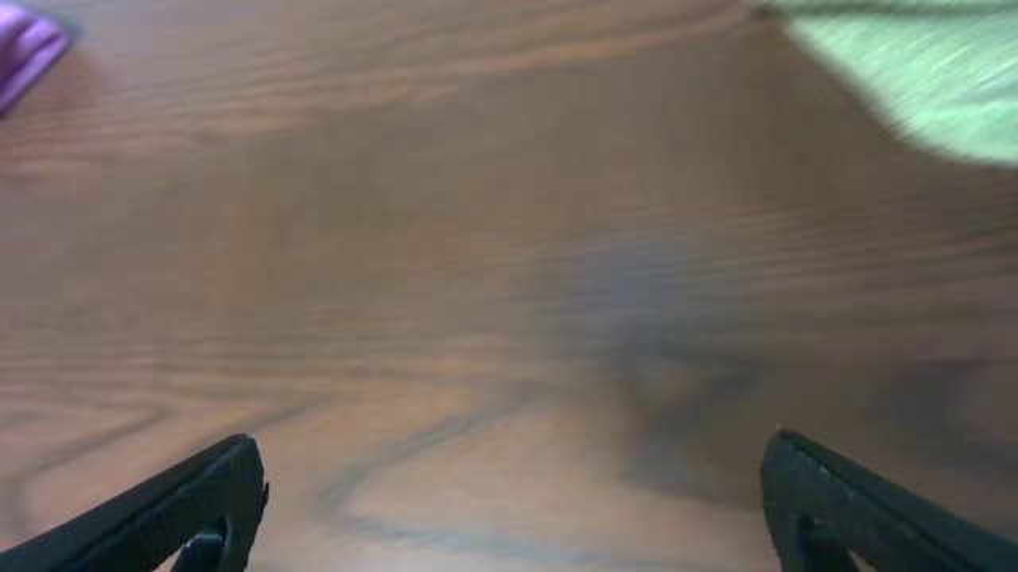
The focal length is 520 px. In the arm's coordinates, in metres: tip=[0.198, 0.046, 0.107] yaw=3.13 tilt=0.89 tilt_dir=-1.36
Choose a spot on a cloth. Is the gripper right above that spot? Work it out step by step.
Cloth: pixel (924, 53)
Where the gripper would land: (587, 498)
Offset right in the picture: about 0.148 m
Offset up in the picture: about 0.161 m
Picture right, in the arm's axes = (cos(yaw), sin(yaw)) = (cos(3.13), sin(3.13)) = (-1.000, 0.012)
Picture up, in the arm's axes = (-sin(yaw), cos(yaw)) = (-0.012, -1.000)
Move = offset right * picture right + offset up * picture up = 0.148 * (-1.000, 0.012) + 0.161 * (-0.012, -1.000) = (-0.150, -0.159) m
New position = tip + move = (0.198, 0.046) + (-0.150, -0.159) = (0.048, -0.113) m
Distance to move = sqrt((-0.150)^2 + (-0.159)^2) = 0.219 m
Lined up (within 0.02 m)? 0.219 >= 0.02, so no
